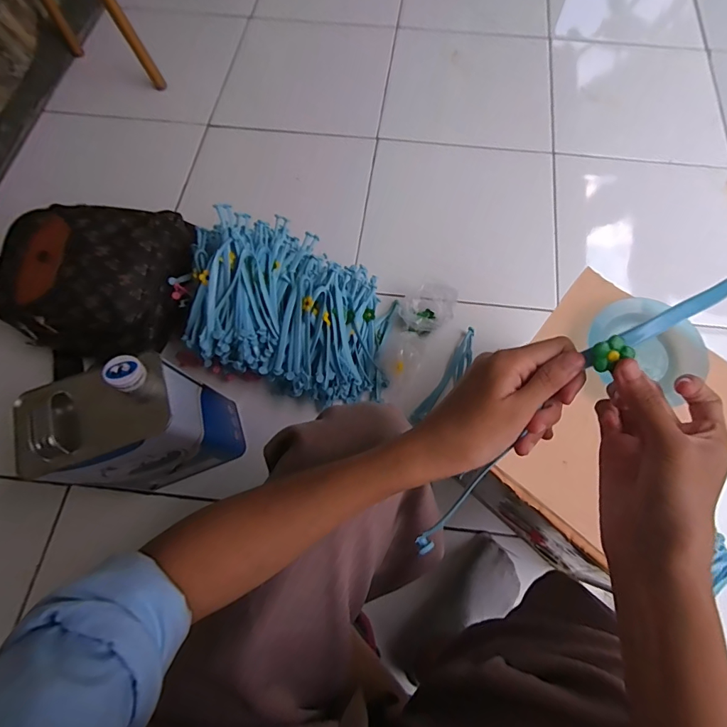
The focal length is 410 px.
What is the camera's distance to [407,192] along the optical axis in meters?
0.874

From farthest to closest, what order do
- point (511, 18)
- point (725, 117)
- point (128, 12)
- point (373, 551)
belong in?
point (128, 12)
point (511, 18)
point (725, 117)
point (373, 551)

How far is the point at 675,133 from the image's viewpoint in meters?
0.838

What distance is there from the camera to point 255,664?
335 mm

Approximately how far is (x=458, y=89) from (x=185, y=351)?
0.920 m

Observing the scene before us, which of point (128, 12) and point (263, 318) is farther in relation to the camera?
point (128, 12)

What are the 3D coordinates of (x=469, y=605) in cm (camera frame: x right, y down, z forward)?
(15.0, 32.9, 57.0)

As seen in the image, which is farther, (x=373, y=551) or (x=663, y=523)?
(x=373, y=551)

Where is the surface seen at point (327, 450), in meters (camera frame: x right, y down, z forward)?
(-0.023, 0.061, 0.302)

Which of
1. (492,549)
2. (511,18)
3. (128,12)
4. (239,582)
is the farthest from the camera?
(128,12)

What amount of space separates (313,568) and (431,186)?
803 millimetres

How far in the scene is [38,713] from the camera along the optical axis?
0.657ft

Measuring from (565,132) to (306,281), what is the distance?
0.727m

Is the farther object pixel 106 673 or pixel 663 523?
pixel 106 673

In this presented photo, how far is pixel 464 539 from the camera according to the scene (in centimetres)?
63.7

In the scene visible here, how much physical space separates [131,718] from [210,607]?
0.196 feet

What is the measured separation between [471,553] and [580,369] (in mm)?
469

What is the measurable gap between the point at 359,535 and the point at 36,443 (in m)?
0.385

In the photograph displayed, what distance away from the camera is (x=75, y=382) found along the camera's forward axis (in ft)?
1.724

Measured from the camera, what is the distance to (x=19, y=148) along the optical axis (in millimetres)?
915

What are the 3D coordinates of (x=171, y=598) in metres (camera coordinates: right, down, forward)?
(-0.112, 0.140, 0.269)

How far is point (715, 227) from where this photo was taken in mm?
776

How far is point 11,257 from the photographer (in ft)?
2.316
